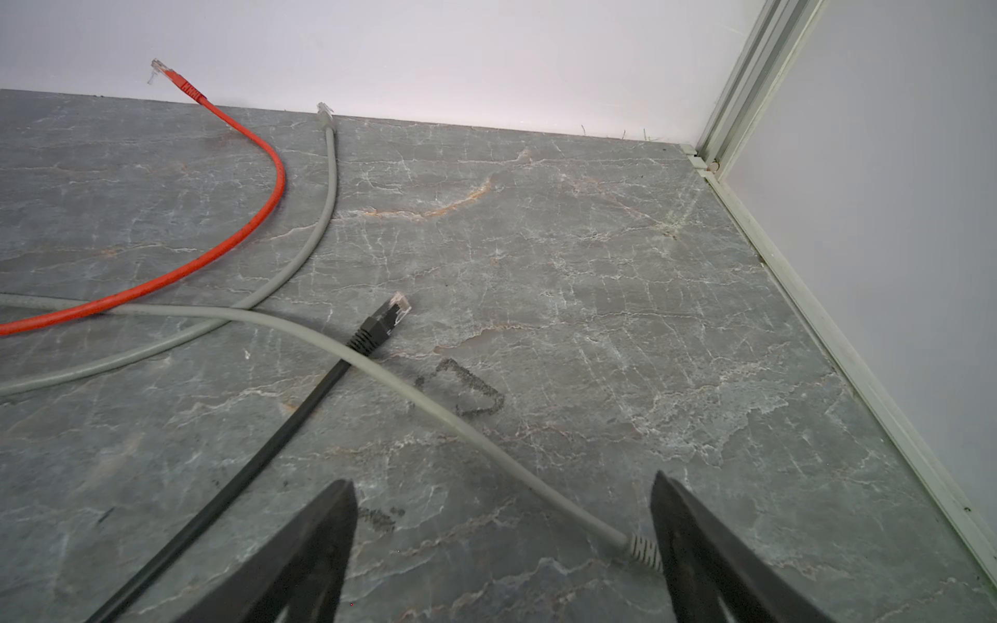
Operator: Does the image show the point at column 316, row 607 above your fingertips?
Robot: No.
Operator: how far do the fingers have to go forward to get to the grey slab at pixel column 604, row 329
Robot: Ignoring sideways offset, the grey slab at pixel column 604, row 329 is ahead of the fingertips along the tool axis by 128 mm.
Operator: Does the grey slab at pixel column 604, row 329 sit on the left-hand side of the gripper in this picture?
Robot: No
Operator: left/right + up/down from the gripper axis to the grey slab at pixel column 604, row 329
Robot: To center the grey slab at pixel column 604, row 329 on the tool axis, the gripper moves 66 mm right and 29 mm down.
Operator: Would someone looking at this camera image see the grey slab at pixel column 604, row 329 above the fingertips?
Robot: Yes.
